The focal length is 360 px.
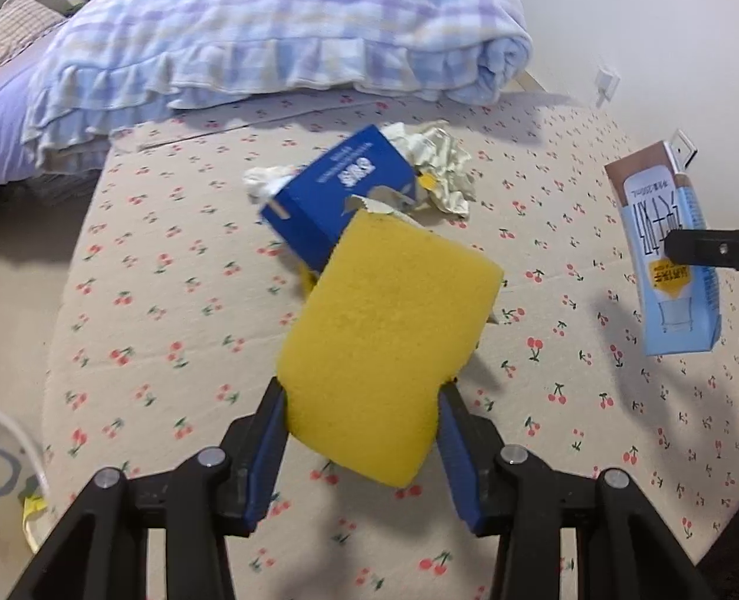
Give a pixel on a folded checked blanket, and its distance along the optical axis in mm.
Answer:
(282, 44), 293 mm

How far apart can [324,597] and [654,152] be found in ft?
0.952

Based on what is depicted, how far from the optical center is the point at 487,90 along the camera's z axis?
358 mm

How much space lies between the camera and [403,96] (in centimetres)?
37.9

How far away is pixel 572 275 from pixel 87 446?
1.217ft

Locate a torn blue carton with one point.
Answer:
(341,191)

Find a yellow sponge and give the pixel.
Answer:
[385,350]

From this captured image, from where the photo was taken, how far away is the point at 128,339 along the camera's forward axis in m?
0.198

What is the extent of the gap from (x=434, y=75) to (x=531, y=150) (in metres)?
0.142

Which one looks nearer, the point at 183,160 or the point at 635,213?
the point at 635,213

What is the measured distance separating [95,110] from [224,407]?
1.338 ft

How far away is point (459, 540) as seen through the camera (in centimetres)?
15.5

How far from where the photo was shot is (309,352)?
11.8cm

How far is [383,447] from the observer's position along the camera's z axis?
11.2 centimetres

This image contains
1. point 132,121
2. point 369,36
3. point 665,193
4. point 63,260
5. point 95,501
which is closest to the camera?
point 95,501

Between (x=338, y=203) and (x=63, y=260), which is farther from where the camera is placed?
(x=63, y=260)

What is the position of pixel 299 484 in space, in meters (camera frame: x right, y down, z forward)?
(-0.035, 0.095, 0.167)

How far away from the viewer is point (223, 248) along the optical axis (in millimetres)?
248

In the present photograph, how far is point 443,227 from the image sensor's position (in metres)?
0.282

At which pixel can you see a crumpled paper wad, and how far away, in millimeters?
(441, 174), 275 millimeters

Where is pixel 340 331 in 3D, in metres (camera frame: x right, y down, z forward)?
(-0.010, 0.010, 0.119)

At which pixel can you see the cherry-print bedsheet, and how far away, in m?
(611,422), 0.198 m
